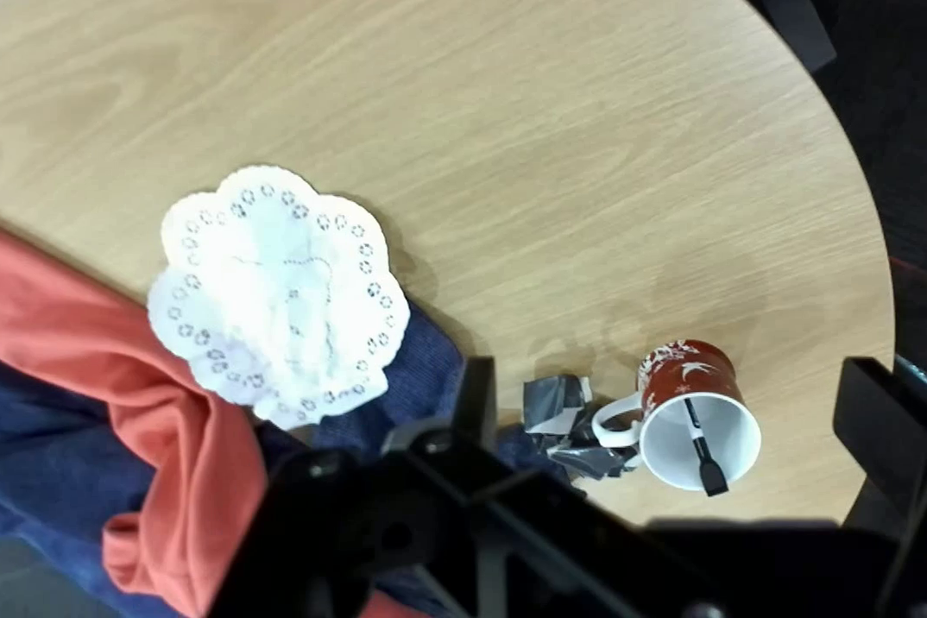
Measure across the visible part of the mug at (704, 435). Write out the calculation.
True size ~ 11.9 cm
Edges: (637, 376), (745, 472)
Size in the image = sqrt((745 - 637)**2 + (472 - 376)**2) = 144 px
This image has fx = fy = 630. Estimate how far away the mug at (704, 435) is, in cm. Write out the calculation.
Distance from the camera = focal length * true size / size in the image = 630 * 11.9 / 144 = 52.1 cm
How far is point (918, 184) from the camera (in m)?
1.19
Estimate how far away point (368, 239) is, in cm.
53.6
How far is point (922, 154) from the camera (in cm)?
117.2
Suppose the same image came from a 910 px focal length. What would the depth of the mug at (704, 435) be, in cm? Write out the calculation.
Distance from the camera = focal length * true size / size in the image = 910 * 11.9 / 144 = 75.2 cm
